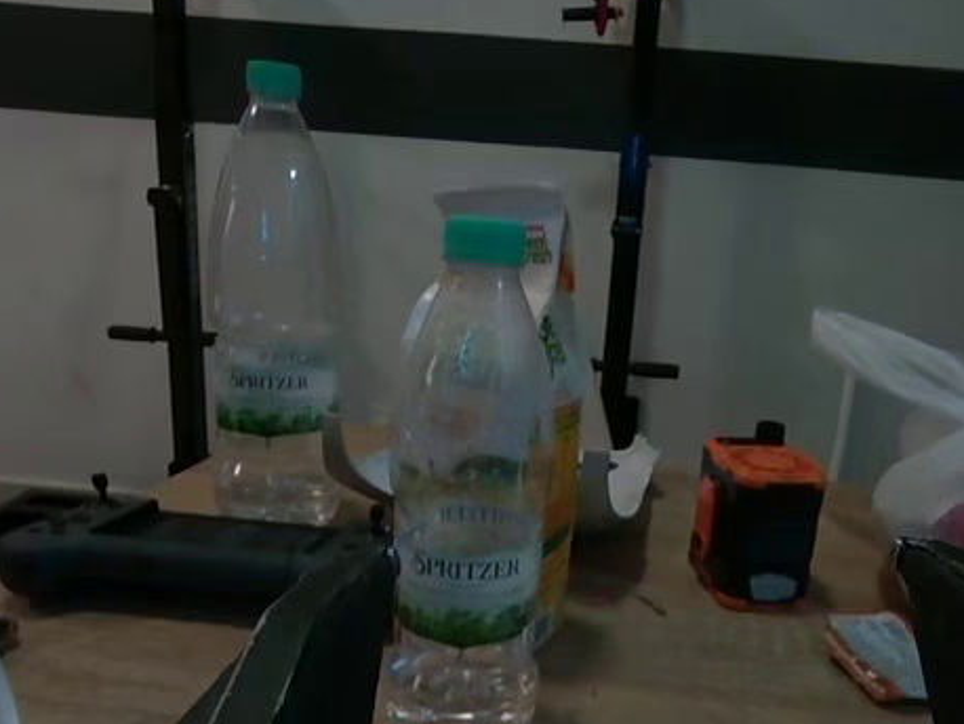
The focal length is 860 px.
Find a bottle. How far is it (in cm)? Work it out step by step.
Position in the image: (270, 255)
Edges: (216, 293), (334, 291)
Size in pixels = √((334 - 216)² + (293 - 291)²) = 118 px
Physical size ≈ 6.8 cm
Depth = focal length × physical size / size in pixels = 860 × 6.8 / 118 = 49.6 cm
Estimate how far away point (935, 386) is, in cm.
55.5
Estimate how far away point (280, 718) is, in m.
0.074
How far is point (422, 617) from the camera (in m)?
0.332
